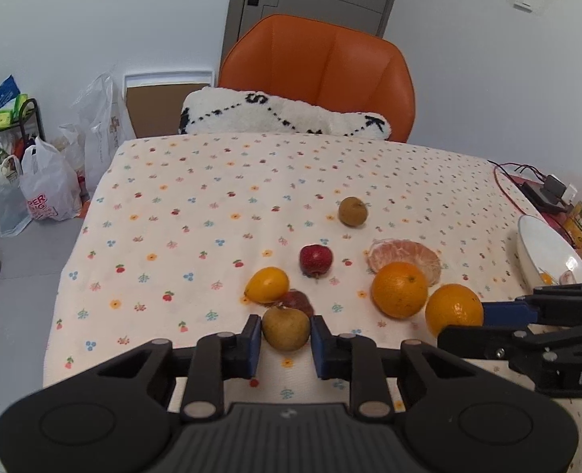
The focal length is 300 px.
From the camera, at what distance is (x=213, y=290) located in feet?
0.637

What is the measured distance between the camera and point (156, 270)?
19.6 cm

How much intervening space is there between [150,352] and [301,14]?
1641mm

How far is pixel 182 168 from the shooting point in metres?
0.289

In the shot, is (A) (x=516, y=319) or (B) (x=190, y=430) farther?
(A) (x=516, y=319)

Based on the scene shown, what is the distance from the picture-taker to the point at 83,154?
111.7 cm

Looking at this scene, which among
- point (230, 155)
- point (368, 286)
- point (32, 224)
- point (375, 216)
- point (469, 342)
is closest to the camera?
point (469, 342)

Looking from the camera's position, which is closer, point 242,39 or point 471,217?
point 471,217

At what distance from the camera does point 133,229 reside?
8.57 inches

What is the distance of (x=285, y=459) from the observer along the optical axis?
0.043 meters

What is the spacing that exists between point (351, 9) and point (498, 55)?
2.741ft

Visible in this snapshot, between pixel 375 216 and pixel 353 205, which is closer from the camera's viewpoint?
pixel 353 205

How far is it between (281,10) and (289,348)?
157.6cm

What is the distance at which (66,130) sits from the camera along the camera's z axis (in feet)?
3.343

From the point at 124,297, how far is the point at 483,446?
20.1 cm

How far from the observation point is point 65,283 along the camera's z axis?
0.543 feet

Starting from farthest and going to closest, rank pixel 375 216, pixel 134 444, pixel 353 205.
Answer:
pixel 375 216
pixel 353 205
pixel 134 444

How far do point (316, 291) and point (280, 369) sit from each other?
0.217ft

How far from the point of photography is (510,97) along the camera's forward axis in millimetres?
814

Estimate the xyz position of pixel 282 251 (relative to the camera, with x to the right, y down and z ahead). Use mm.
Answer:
(-6, 12, 234)

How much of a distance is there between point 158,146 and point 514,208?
1.847ft

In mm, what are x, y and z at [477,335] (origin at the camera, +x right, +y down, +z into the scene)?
(98, 50, 127)

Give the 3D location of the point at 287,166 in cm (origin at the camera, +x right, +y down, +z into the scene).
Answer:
(-0.4, -7.7, 32.4)
